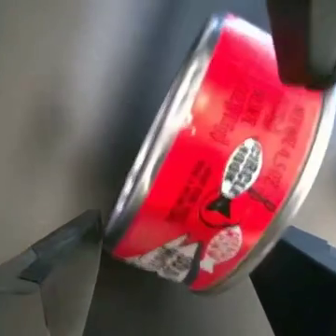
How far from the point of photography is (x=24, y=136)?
12.7 cm

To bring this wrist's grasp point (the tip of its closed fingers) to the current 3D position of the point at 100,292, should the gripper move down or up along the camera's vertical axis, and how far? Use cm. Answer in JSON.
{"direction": "down", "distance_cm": 2.8}

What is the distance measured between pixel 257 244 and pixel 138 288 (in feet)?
0.203

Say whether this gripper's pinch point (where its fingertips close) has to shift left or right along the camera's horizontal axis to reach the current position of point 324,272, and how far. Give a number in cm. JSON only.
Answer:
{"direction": "right", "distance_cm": 2.9}

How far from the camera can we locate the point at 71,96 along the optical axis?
14.3 cm

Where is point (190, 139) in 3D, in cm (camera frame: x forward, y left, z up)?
(6.9, -0.5, 0.6)

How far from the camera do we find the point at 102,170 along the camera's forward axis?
0.134 m

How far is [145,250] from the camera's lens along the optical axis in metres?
0.078

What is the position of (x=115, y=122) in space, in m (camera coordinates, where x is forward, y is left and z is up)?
(0.146, 0.026, 0.022)

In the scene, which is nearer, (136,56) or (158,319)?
(158,319)

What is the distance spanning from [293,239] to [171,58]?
0.129 m

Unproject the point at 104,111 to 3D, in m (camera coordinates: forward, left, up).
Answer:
(0.147, 0.031, 0.027)

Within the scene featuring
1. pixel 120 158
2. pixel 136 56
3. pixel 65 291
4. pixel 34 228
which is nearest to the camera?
pixel 65 291

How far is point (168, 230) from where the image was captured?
0.075 metres

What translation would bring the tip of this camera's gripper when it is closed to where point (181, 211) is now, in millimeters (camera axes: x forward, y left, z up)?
(-37, 0, 9)

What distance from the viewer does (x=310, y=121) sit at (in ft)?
0.228

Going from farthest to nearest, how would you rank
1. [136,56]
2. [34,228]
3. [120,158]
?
1. [136,56]
2. [120,158]
3. [34,228]

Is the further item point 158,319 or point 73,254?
point 158,319

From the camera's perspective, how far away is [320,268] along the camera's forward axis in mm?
67

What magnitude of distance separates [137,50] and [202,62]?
11.2 cm

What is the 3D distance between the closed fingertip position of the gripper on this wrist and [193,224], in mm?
37

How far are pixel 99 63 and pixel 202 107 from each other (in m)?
0.107

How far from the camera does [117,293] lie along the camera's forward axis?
11.5 cm

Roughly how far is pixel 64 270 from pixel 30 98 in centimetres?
9.6

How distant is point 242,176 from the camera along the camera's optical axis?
0.070 m

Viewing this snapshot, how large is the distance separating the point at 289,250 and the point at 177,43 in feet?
0.474

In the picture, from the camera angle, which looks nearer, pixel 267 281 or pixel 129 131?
pixel 267 281
